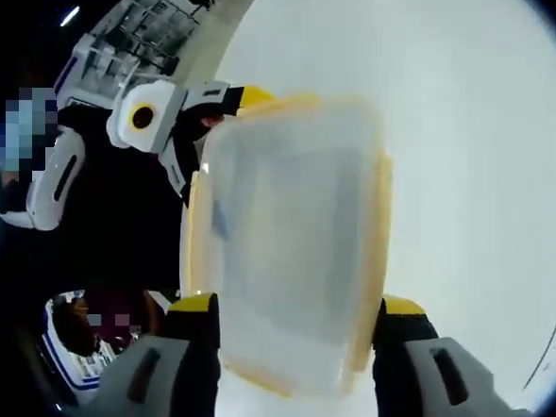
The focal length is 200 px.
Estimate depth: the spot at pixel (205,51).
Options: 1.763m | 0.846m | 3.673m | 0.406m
1.763m
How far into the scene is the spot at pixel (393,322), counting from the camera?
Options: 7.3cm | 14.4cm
7.3cm
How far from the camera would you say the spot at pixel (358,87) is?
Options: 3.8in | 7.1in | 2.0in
7.1in
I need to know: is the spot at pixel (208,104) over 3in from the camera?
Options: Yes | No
Yes
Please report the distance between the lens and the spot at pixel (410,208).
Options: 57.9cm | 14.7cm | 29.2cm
14.7cm
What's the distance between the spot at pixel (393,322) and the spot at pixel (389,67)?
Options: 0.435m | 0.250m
0.250m
